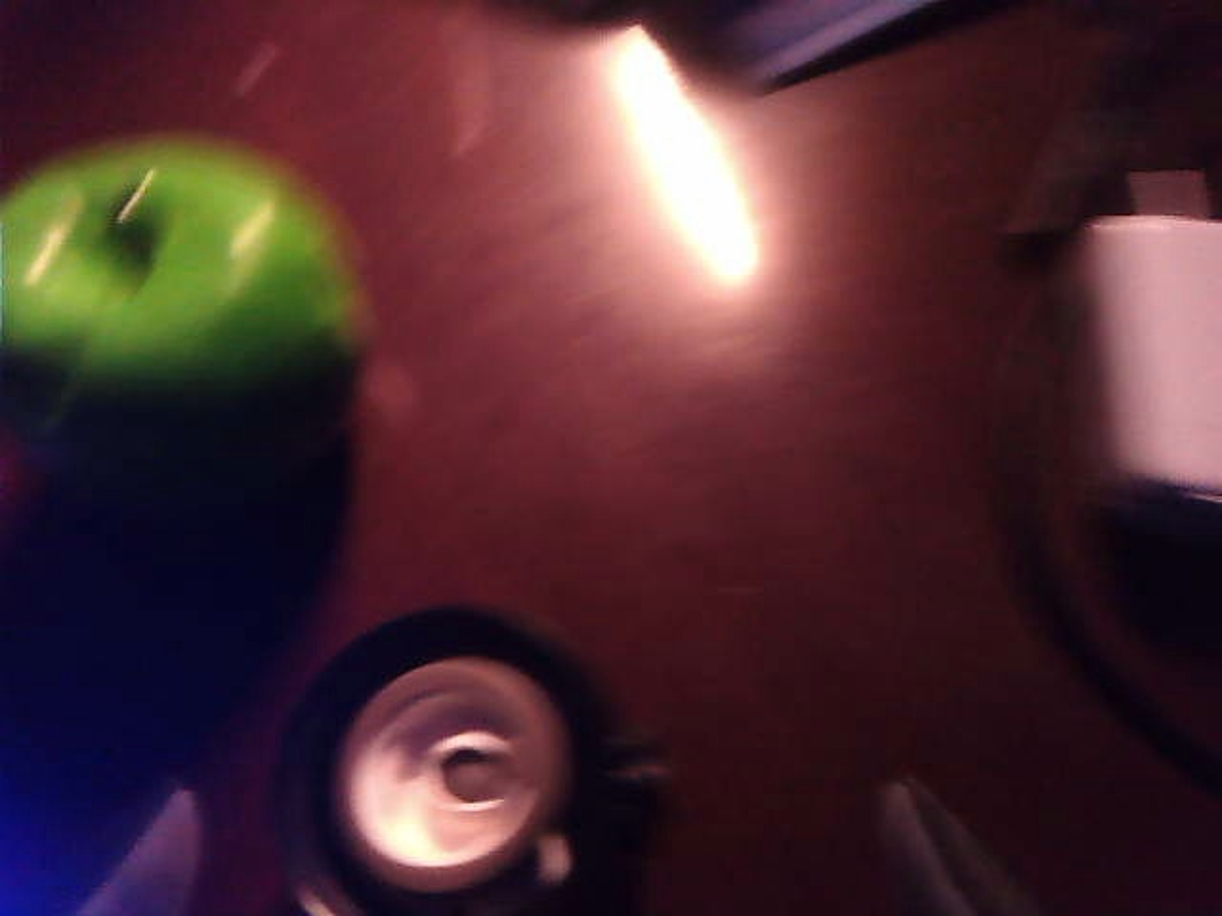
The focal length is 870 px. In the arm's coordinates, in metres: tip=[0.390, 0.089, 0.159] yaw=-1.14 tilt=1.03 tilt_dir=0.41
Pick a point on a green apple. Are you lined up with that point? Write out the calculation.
Green apple: pixel (180, 306)
Going straight down, the gripper lands at: (559, 833)
Gap right in the image ≈ -0.076 m
Gap up in the image ≈ 0.088 m
Image right, in the arm's axes = (cos(yaw), sin(yaw)) = (cos(-1.14), sin(-1.14)) = (0.418, -0.909)
Image up, in the arm's axes = (-sin(yaw), cos(yaw)) = (0.909, 0.418)
Move = gap right × image right + gap up × image up = -0.076 × (0.418, -0.909) + 0.088 × (0.909, 0.418) = (0.048, 0.106) m
New position = tip + move = (0.390, 0.089) + (0.048, 0.106) = (0.438, 0.195) m
Distance to move = √(0.048² + 0.106²) = 0.116 m
Lined up (within 0.02 m)? 0.116 ≥ 0.02, so no
